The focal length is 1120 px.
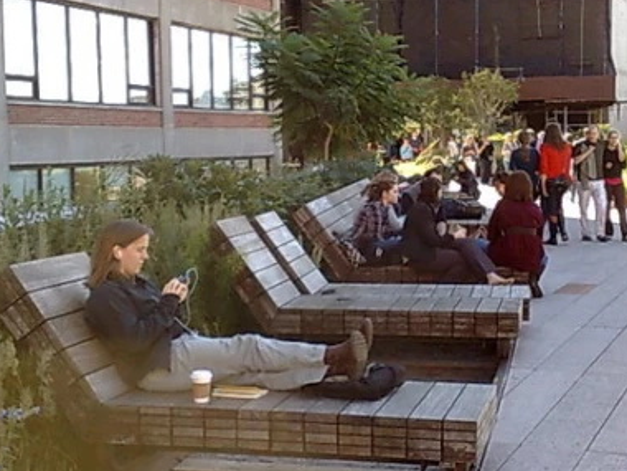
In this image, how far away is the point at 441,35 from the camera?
5287 cm

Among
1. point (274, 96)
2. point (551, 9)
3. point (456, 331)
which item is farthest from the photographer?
point (551, 9)

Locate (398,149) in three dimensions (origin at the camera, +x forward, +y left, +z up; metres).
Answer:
(42.50, -3.23, 3.26)

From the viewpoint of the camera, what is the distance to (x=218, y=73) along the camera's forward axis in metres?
32.9

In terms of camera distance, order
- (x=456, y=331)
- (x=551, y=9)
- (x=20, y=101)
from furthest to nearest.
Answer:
1. (x=551, y=9)
2. (x=20, y=101)
3. (x=456, y=331)

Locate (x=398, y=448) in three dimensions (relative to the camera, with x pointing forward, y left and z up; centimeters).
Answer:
(459, -35, -88)

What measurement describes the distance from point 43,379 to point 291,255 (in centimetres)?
356

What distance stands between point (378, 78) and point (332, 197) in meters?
7.29

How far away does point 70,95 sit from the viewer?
26687mm

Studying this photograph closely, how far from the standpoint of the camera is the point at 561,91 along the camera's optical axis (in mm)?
50991

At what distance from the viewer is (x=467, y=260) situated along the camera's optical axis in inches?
365

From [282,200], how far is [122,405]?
6554 mm

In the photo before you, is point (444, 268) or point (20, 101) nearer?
point (444, 268)

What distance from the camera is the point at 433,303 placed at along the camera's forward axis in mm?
7433

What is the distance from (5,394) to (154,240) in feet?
8.88

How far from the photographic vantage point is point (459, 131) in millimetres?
46018

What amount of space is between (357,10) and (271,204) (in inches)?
322

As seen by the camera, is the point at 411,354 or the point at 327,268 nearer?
the point at 411,354

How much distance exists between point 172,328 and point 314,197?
286 inches

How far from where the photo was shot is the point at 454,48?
2077 inches

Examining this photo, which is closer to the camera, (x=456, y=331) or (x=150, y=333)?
(x=150, y=333)

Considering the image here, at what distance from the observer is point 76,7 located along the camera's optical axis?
26964 mm

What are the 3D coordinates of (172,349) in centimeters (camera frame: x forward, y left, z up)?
(511, 64, -52)
